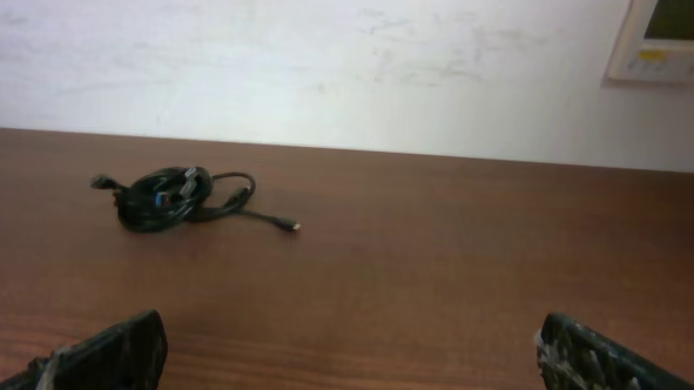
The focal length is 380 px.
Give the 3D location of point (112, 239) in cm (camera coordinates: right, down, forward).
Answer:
(-24.7, 4.6, 40.2)

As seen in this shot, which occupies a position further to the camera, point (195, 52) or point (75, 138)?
point (75, 138)

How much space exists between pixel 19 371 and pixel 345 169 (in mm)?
407

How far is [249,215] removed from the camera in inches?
17.68

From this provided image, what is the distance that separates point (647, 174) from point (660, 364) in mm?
414

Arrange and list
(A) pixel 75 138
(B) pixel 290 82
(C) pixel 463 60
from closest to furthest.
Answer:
(C) pixel 463 60, (B) pixel 290 82, (A) pixel 75 138

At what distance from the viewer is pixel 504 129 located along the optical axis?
58.7 centimetres

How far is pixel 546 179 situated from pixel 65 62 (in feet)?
2.479

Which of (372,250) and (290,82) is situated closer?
(372,250)

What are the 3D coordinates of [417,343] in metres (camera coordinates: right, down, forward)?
(0.056, 0.117, 0.298)

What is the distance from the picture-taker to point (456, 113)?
0.582 metres

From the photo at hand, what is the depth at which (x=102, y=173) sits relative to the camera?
530 millimetres

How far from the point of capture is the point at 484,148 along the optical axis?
60.5cm

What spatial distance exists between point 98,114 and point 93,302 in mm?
428

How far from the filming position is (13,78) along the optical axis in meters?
0.613

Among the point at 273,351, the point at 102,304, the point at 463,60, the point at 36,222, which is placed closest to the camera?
the point at 273,351

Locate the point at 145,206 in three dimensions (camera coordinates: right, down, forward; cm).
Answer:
(-21.8, 1.2, 41.4)

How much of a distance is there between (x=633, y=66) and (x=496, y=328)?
44.6 cm

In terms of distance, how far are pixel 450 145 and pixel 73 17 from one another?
59.5 cm

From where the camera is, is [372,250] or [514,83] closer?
[372,250]

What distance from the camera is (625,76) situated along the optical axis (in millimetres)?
526

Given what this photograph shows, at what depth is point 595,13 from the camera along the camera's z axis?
19.68 inches

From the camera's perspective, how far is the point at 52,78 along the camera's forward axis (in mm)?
608
